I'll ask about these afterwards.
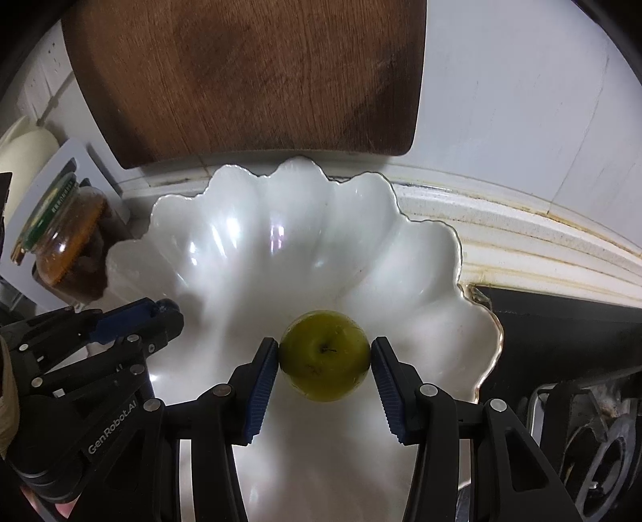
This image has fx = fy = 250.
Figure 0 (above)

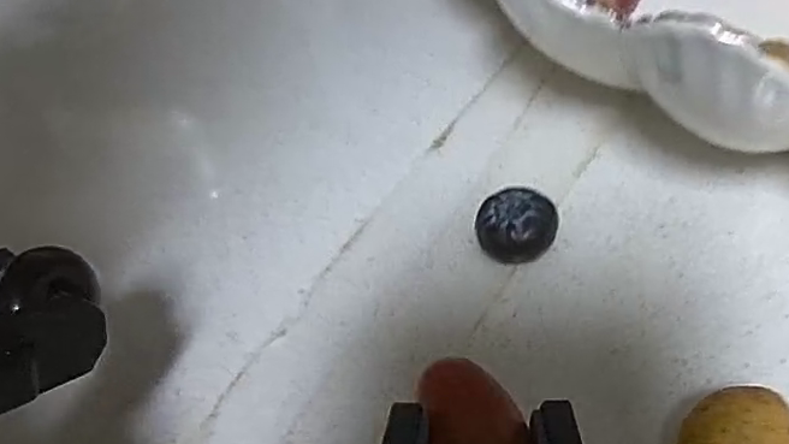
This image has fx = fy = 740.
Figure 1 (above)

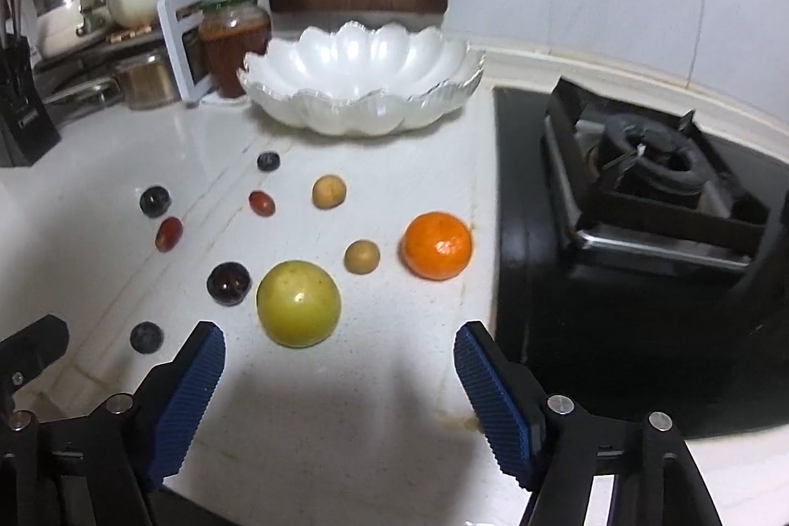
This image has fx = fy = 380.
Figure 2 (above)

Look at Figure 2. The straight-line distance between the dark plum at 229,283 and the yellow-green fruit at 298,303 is 6 centimetres.
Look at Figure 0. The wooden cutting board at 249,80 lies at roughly 10 centimetres from the camera.
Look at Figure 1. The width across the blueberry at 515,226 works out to 2 centimetres.
